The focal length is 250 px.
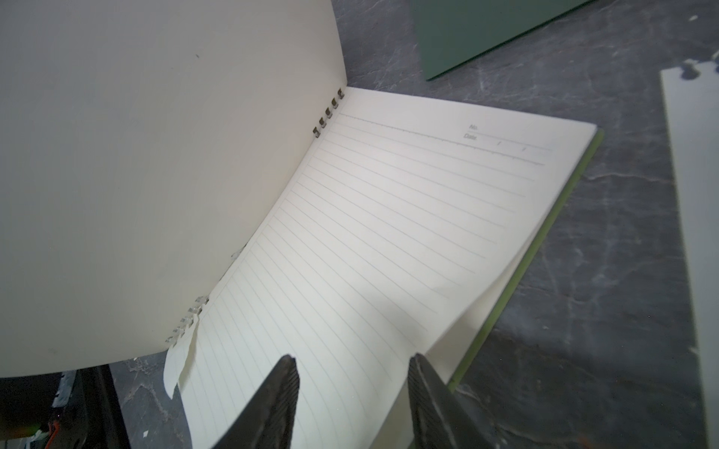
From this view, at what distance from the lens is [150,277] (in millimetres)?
167

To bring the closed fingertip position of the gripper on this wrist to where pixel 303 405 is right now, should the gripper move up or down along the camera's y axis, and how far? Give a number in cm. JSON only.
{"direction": "down", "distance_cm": 4.3}

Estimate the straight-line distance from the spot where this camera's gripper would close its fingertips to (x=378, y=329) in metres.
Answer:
0.041

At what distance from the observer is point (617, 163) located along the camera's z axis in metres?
0.109

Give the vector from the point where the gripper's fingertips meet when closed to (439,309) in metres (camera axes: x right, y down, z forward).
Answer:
(0.042, -0.012, 0.027)

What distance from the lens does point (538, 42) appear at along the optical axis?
0.490 feet

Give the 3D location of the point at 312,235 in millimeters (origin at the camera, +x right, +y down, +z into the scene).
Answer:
(-28, 8, 179)

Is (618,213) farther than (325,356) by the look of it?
No

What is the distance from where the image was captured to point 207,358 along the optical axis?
0.614 ft

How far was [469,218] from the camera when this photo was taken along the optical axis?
0.130m

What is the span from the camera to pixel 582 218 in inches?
4.27

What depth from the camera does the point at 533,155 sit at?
0.413 ft

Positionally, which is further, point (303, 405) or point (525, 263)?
point (303, 405)

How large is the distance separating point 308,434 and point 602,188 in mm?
178

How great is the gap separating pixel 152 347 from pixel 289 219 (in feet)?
0.470

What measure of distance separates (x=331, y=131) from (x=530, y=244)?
0.161 meters

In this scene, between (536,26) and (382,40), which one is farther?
(382,40)

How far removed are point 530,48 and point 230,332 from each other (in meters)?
0.264

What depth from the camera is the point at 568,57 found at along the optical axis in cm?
13.7

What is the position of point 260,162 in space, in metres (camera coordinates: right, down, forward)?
(-0.067, -0.042, 0.185)

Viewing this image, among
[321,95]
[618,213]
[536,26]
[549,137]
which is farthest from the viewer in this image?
[321,95]

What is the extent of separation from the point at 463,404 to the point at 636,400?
5.5cm

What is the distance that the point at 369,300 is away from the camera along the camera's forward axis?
0.464 ft

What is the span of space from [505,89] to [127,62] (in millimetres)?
195

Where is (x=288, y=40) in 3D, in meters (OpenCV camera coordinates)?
(-0.041, -0.108, 0.159)

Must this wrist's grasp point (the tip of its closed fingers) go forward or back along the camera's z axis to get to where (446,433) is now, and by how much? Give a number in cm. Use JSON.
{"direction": "back", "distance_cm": 3.5}

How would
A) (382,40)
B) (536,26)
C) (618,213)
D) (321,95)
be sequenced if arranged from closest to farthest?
(618,213) → (536,26) → (321,95) → (382,40)
